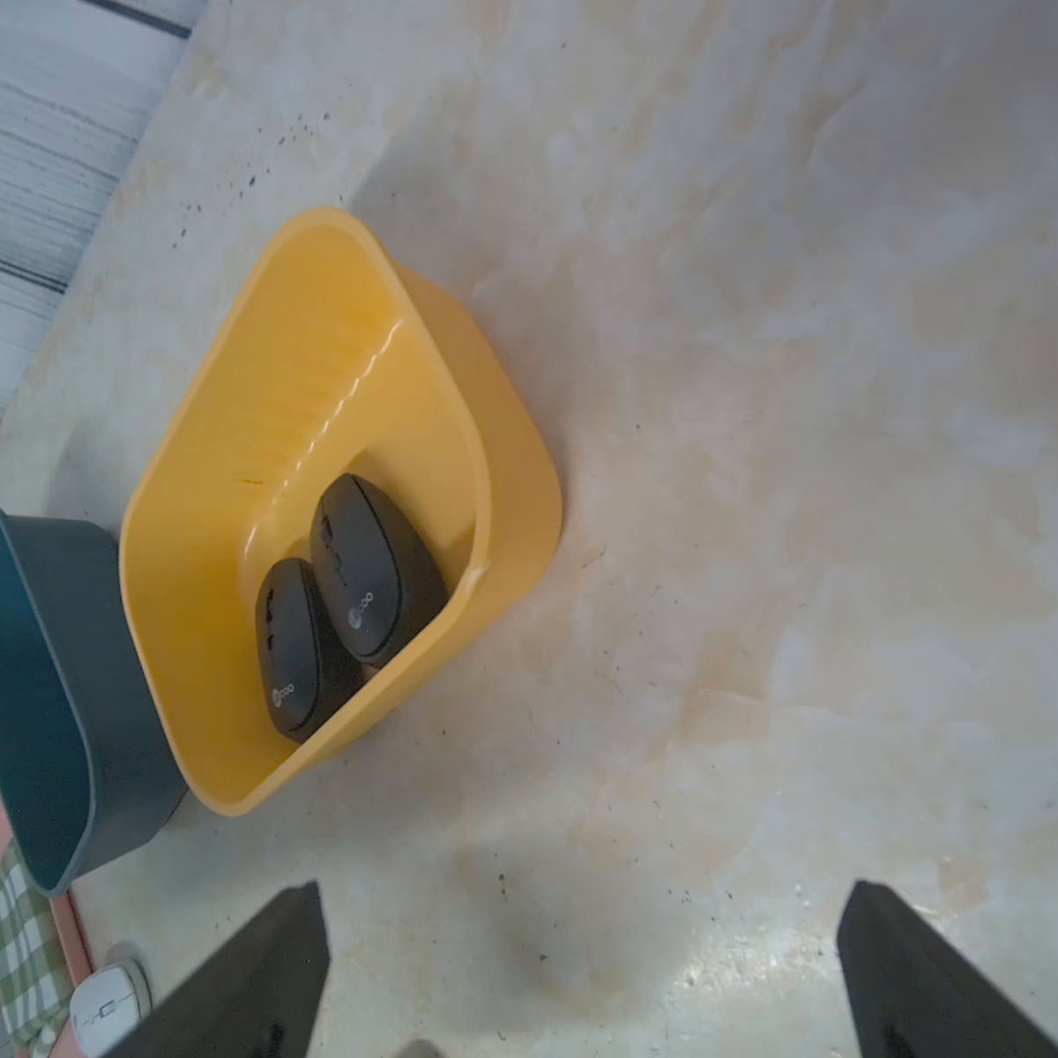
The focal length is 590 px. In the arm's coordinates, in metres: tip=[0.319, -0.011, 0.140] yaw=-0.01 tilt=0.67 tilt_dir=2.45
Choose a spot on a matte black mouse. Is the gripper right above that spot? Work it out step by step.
Matte black mouse: at (378, 575)
Where the gripper would land: (786, 691)
Error right in the image: about -0.166 m
Error up in the image: about 0.030 m
Image right, in the arm's axes = (cos(yaw), sin(yaw)) = (cos(-0.01), sin(-0.01)) = (1.000, -0.010)
Image up, in the arm's axes = (-sin(yaw), cos(yaw)) = (0.010, 1.000)
Move = error right * image right + error up * image up = -0.166 * (1.000, -0.010) + 0.030 * (0.010, 1.000) = (-0.166, 0.032) m
Goal = tip + move = (0.319, -0.011) + (-0.166, 0.032) = (0.153, 0.021) m
Distance to move = sqrt((-0.166)^2 + 0.032^2) = 0.169 m
Lined up (within 0.02 m)? 0.169 >= 0.02, so no
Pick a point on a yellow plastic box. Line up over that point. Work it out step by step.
Yellow plastic box: at (348, 376)
Where the gripper would land: (786, 691)
Error right in the image: about -0.212 m
Error up in the image: about 0.119 m
Image right, in the arm's axes = (cos(yaw), sin(yaw)) = (cos(-0.01), sin(-0.01)) = (1.000, -0.010)
Image up, in the arm's axes = (-sin(yaw), cos(yaw)) = (0.010, 1.000)
Move = error right * image right + error up * image up = -0.212 * (1.000, -0.010) + 0.119 * (0.010, 1.000) = (-0.211, 0.121) m
Goal = tip + move = (0.319, -0.011) + (-0.211, 0.121) = (0.108, 0.110) m
Distance to move = sqrt((-0.211)^2 + 0.121^2) = 0.243 m
Lined up to begin with (within 0.02 m)? 0.243 >= 0.02, so no
